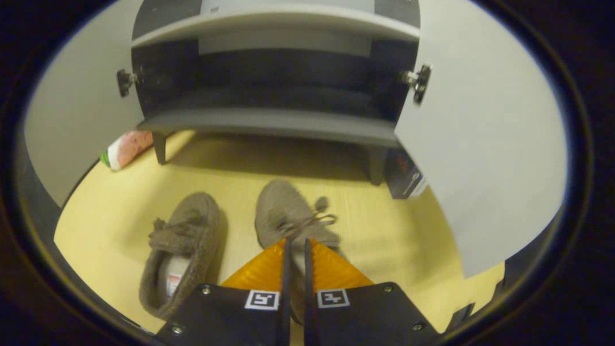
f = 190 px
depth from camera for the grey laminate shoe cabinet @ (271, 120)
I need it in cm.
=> 25.9 centimeters
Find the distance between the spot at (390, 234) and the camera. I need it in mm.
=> 259 millimeters
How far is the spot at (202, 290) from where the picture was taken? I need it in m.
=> 0.060 meters
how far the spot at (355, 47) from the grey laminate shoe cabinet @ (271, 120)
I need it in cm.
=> 38.7 centimeters
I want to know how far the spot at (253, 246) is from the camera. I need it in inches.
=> 8.9 inches
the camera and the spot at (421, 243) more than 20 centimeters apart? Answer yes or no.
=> Yes
